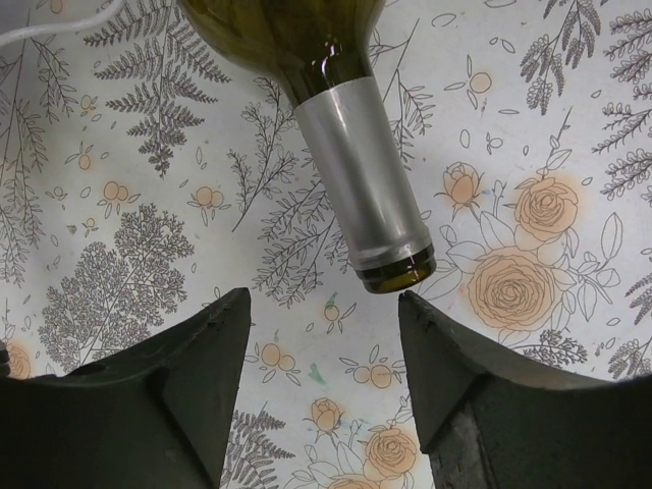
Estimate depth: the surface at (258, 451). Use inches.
9.0

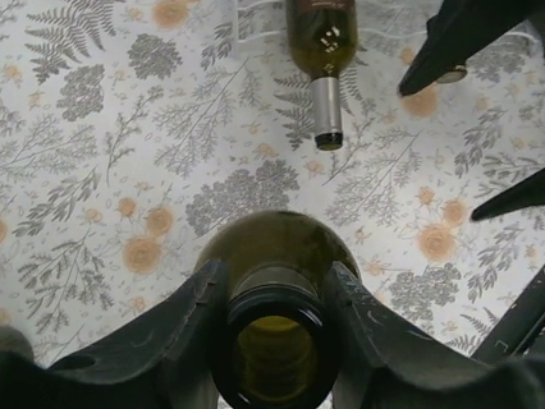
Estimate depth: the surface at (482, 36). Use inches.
10.7

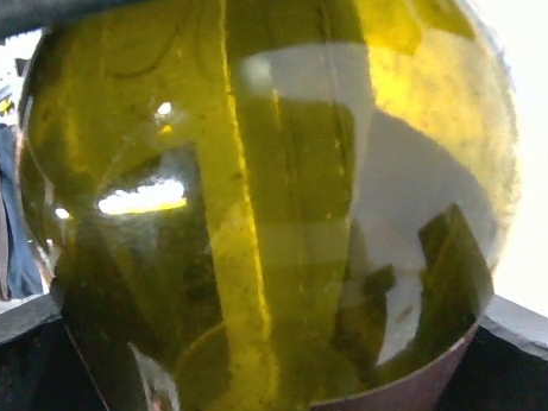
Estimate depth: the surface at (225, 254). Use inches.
2.5

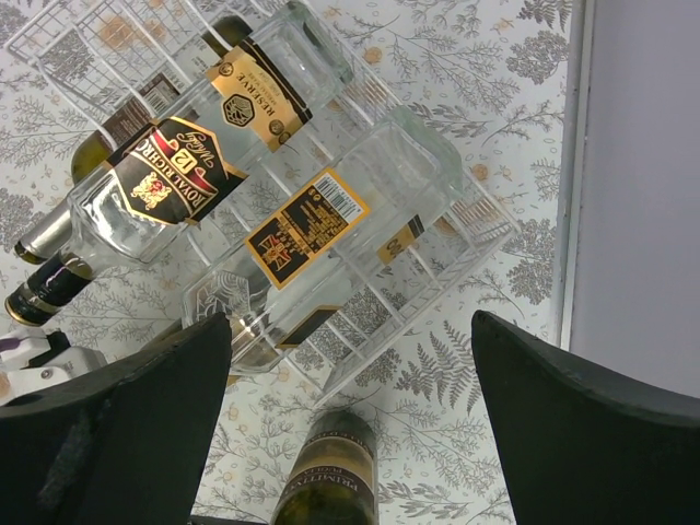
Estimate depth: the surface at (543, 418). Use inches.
3.7

